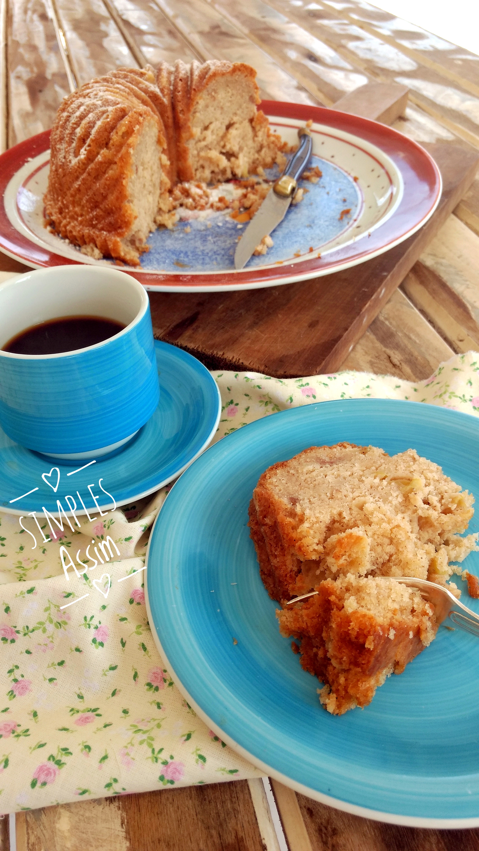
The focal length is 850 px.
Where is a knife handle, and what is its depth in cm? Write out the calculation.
Pixel: (295, 165)
Edges: (281, 196), (308, 130)
Span in the image = √((308 − 281)² + (196 − 130)²) = 71 px
Actual span ≈ 4.8 cm
Depth = focal length × actual span / span in the image = 850 × 4.8 / 71 = 57.5 cm
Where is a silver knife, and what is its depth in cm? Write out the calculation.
Pixel: (273, 202)
Edges: (236, 268), (309, 133)
Span in the image = √((309 − 236)² + (268 − 133)²) = 153 px
Actual span ≈ 9.9 cm
Depth = focal length × actual span / span in the image = 850 × 9.9 / 153 = 55.0 cm
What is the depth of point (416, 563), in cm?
32.7
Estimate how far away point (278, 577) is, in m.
0.328
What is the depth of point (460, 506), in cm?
34.3
